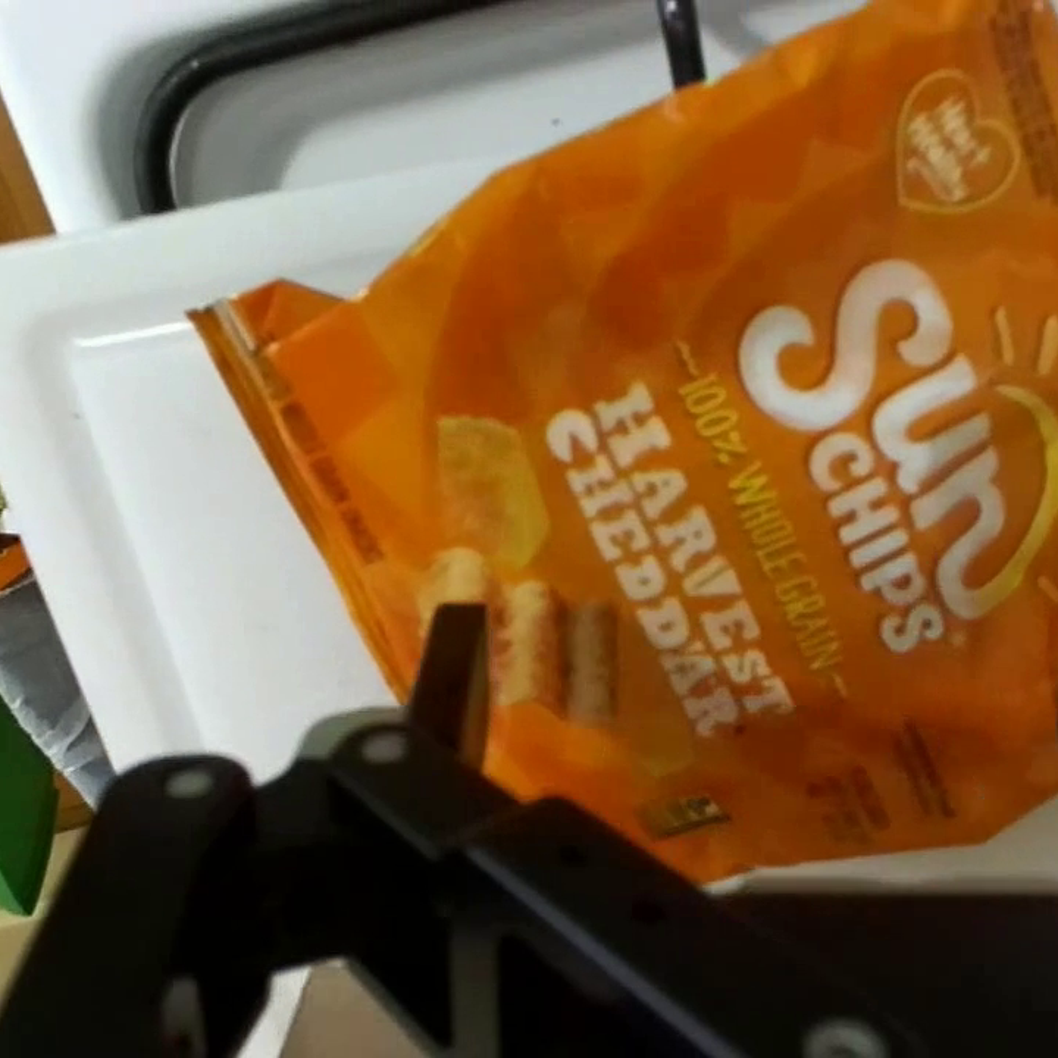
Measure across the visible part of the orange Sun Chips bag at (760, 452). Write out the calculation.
Physical size ≈ 13.8 cm
Edge pixels: (610, 126), (941, 842)
Size in pixels = sqrt((941 - 610)^2 + (842 - 126)^2) = 789 px
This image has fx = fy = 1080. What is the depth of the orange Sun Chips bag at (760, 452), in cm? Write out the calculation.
Distance = focal length * physical size / size in pixels = 1080 * 13.8 / 789 = 18.9 cm
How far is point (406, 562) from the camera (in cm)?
18.4
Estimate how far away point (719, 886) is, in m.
0.217
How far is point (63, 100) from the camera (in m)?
0.220
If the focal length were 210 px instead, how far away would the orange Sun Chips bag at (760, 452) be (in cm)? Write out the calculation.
Distance = focal length * physical size / size in pixels = 210 * 13.8 / 789 = 3.7 cm
